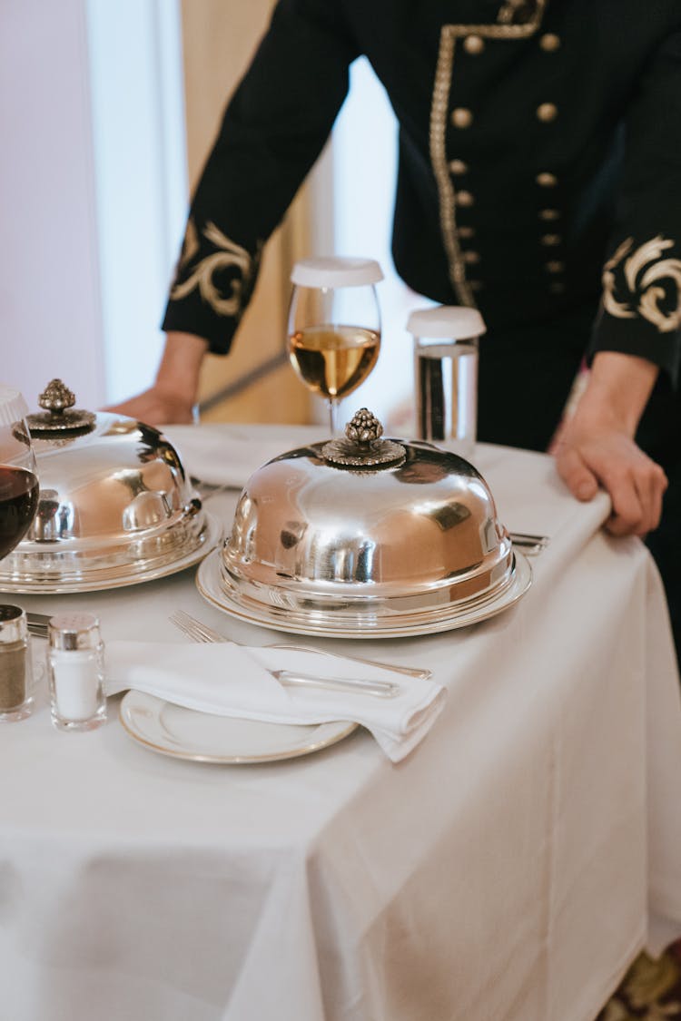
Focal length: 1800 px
The camera sees the wine glass seen at x=335, y=326 at a depth of 6ft.
Subtracting the depth of the white folded napkin seen at x=265, y=693 from that of pixel x=571, y=219 gives 3ft.
The straight-line distance between pixel x=335, y=738 and the wine glass seen at x=335, y=326 is 2ft.
Measured from the camera, the gold-rimmed plate seen at x=222, y=734 is 4ft away.
From the look of it, pixel x=335, y=738 is 4ft from the camera.
Between the domed food cover seen at x=368, y=537 and pixel x=286, y=836, the nearer to the camera turns out to be pixel x=286, y=836.
